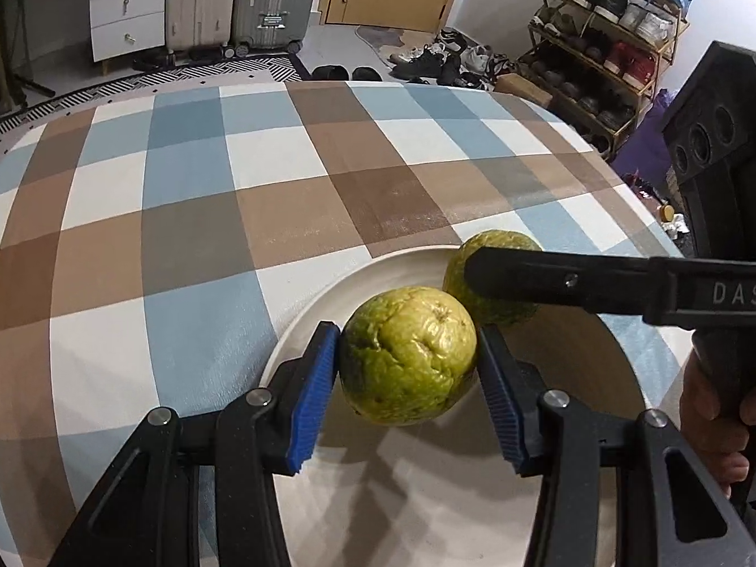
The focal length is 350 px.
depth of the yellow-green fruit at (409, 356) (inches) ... 3.9
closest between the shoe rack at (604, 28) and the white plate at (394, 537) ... white plate
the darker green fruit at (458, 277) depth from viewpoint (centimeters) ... 14.6
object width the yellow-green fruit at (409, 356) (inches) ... 1.7
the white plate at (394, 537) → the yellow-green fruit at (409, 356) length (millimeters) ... 87
